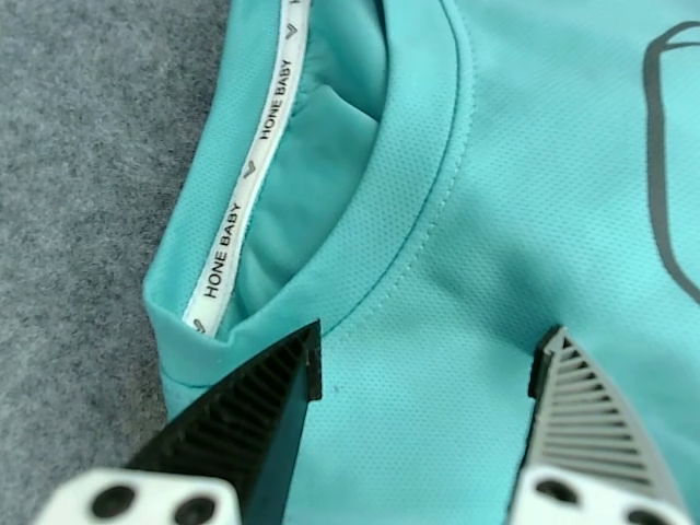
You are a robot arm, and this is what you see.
the spot at pixel x=397, y=65 camera depth (inches): 5
the spot at pixel x=174, y=265 observed depth (inches): 6
estimated depth of the spot at pixel x=567, y=257 (inches): 5
